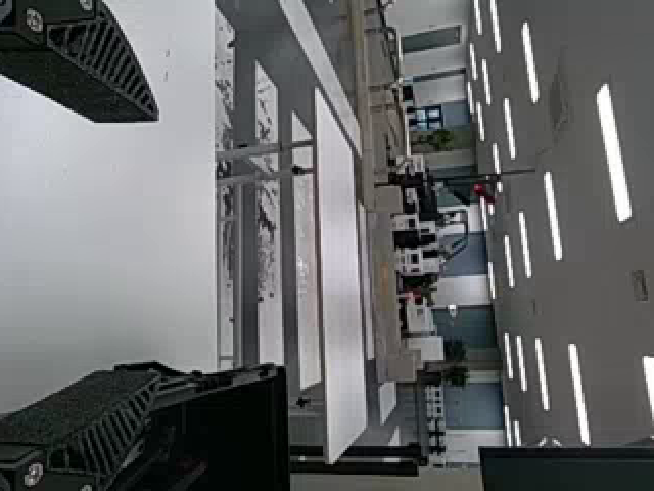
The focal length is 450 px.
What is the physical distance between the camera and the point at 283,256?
3.158m

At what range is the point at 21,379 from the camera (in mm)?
374

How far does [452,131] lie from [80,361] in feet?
31.002

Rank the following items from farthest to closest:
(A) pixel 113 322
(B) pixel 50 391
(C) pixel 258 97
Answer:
(C) pixel 258 97
(A) pixel 113 322
(B) pixel 50 391

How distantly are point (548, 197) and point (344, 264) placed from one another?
5311 mm

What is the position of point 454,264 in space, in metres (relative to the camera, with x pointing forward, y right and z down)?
(10.221, 2.919, 0.446)

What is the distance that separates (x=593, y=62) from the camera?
14.344 feet

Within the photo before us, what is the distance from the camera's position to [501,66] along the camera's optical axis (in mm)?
7581

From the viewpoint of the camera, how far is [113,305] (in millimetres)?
487

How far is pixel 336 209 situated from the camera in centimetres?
162.9

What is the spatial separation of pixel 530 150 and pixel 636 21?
339.3 centimetres

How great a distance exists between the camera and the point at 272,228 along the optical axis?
3028 mm

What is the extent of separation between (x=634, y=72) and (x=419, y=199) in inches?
217.65

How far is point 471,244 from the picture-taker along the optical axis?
1010.3 cm

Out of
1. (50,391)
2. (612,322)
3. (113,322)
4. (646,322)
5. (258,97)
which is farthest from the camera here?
(612,322)

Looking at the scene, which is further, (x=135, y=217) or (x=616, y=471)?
(x=616, y=471)

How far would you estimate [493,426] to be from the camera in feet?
32.538

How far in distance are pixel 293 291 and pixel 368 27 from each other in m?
5.747

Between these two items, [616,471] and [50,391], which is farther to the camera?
[616,471]

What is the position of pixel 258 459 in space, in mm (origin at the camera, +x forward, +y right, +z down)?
(549, -85, 265)

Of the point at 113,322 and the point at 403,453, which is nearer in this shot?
the point at 113,322

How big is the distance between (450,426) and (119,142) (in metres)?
11.039

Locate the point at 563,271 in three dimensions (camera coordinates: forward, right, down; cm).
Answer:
(586.1, 310.4, 33.7)
